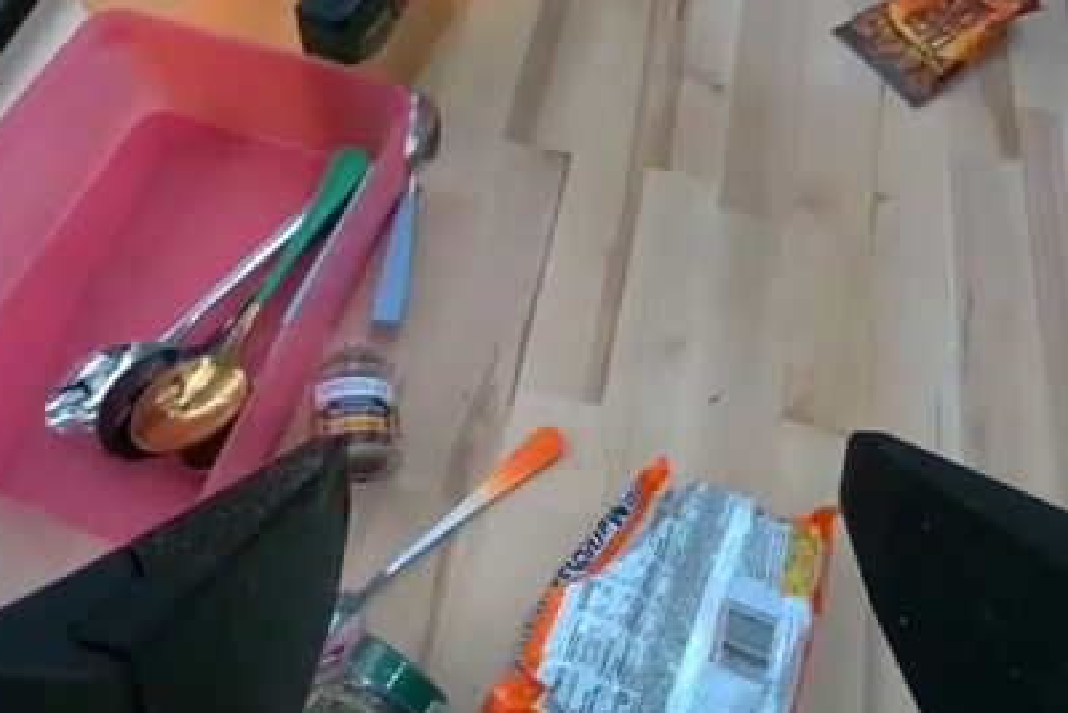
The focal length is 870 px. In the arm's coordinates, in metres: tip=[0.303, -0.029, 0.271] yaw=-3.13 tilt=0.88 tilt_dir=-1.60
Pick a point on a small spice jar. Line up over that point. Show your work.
Small spice jar: pixel (375, 706)
Going straight down, the gripper lands at: (521, 708)
Error right in the image ≈ -0.055 m
Error up in the image ≈ -0.001 m
Image right, in the arm's axes = (cos(yaw), sin(yaw)) = (cos(-3.13), sin(-3.13)) = (-1.000, -0.012)
Image up, in the arm's axes = (-sin(yaw), cos(yaw)) = (0.012, -1.000)
Move = error right · image right + error up · image up = -0.055 · (-1.000, -0.012) + (-0.001) · (0.012, -1.000) = (0.055, 0.002) m
Target = tip + move = (0.303, -0.029) + (0.055, 0.002) = (0.358, -0.027) m
Distance to move = √(0.055² + 0.002²) = 0.055 m
Lined up to begin with (within 0.02 m)? 0.055 ≥ 0.02, so no
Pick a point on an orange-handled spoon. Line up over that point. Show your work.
Orange-handled spoon: pixel (535, 455)
Going straight down, the gripper lands at: (521, 708)
Error right in the image ≈ 0.008 m
Error up in the image ≈ 0.113 m
Image right, in the arm's axes = (cos(yaw), sin(yaw)) = (cos(-3.13), sin(-3.13)) = (-1.000, -0.012)
Image up, in the arm's axes = (-sin(yaw), cos(yaw)) = (0.012, -1.000)
Move = error right · image right + error up · image up = 0.008 · (-1.000, -0.012) + 0.113 · (0.012, -1.000) = (-0.007, -0.113) m
Target = tip + move = (0.303, -0.029) + (-0.007, -0.113) = (0.296, -0.142) m
Distance to move = √((-0.007)² + (-0.113)²) = 0.113 m
Lined up to begin with (within 0.02 m)? 0.113 ≥ 0.02, so no
